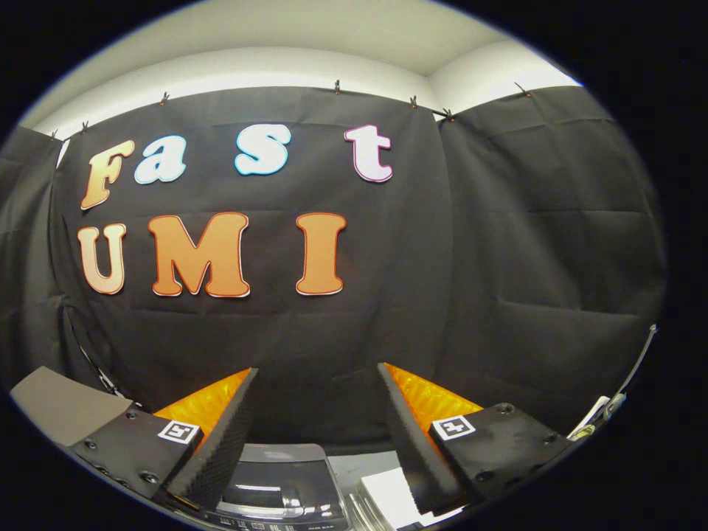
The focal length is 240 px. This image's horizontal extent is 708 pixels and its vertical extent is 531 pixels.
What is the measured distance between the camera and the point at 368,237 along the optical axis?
872mm

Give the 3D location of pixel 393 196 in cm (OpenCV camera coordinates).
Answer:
(16.3, -31.2, 90.2)

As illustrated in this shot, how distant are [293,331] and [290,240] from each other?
1.206ft

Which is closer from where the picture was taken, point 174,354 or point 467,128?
point 174,354

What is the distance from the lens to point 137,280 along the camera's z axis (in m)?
0.597

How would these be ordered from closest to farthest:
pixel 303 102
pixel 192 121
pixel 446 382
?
pixel 192 121, pixel 303 102, pixel 446 382

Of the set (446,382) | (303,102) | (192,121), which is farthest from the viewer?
(446,382)

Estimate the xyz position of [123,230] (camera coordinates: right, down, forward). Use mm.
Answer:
(-841, -161, 552)

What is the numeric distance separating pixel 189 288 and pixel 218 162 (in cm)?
53.2

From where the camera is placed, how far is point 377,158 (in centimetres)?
86.7

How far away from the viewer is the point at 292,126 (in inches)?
29.50

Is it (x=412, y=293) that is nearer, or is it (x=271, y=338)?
(x=271, y=338)

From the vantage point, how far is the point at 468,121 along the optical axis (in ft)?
2.767

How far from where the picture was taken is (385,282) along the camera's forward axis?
90.1cm

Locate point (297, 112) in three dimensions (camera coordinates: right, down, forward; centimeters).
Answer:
(-19.8, -71.8, 75.0)

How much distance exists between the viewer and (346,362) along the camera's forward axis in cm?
86.5

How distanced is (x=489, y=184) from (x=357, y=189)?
1.894 feet

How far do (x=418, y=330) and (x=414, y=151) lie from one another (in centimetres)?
89.0

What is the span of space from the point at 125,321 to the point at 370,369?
1.053 m

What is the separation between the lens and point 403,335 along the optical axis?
0.928m

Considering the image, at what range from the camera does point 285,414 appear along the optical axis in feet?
2.595

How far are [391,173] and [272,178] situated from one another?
0.466 metres

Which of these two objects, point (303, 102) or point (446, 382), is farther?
point (446, 382)
